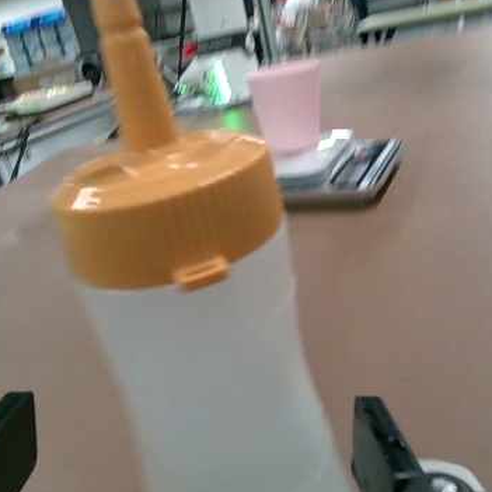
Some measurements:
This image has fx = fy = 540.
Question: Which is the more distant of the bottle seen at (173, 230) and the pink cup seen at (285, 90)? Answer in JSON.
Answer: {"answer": "pink cup"}

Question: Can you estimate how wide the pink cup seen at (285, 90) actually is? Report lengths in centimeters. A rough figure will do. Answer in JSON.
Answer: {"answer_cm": 6}

